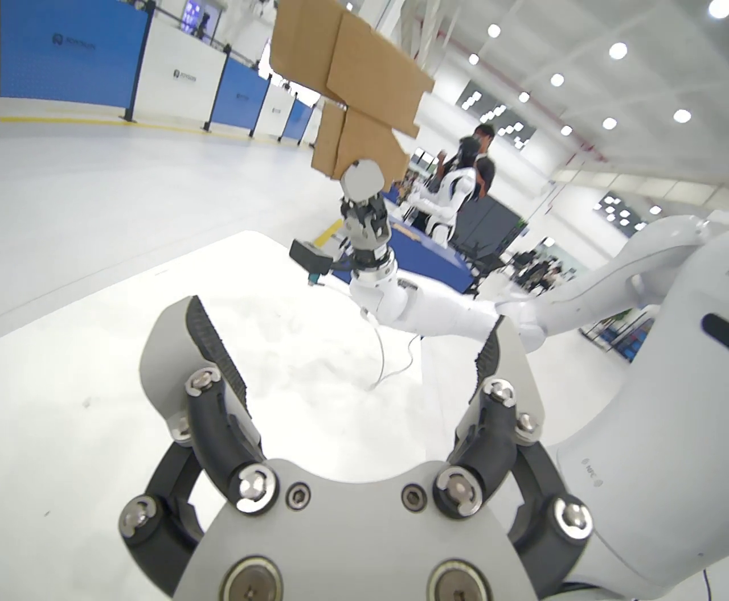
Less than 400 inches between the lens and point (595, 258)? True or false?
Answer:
True
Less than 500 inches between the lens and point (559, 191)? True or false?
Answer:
True
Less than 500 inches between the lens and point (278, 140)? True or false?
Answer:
True
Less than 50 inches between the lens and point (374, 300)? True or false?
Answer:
True
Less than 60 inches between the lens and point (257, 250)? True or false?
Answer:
True
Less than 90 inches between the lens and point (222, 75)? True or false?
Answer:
False
